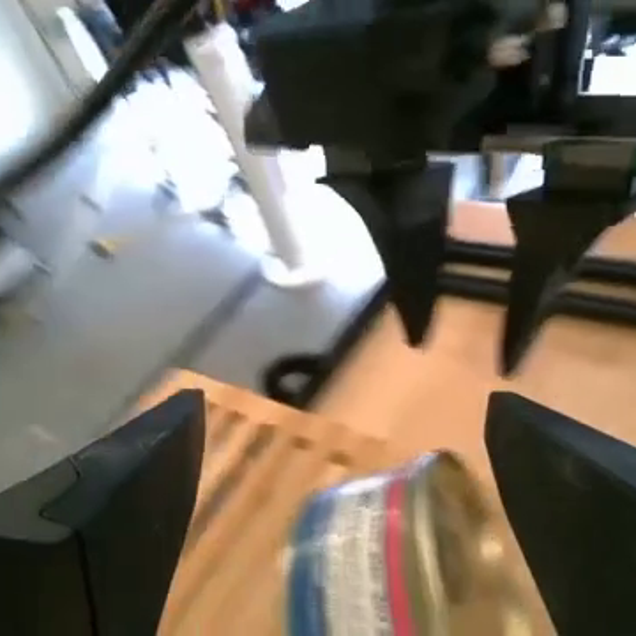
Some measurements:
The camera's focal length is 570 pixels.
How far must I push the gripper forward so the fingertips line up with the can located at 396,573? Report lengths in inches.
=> ~0.4in
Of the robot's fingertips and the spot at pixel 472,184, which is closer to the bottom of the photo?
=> the robot's fingertips
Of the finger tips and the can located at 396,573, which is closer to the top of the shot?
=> the finger tips
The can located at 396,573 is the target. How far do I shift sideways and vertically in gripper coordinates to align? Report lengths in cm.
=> 1.6cm to the right, 4.5cm down
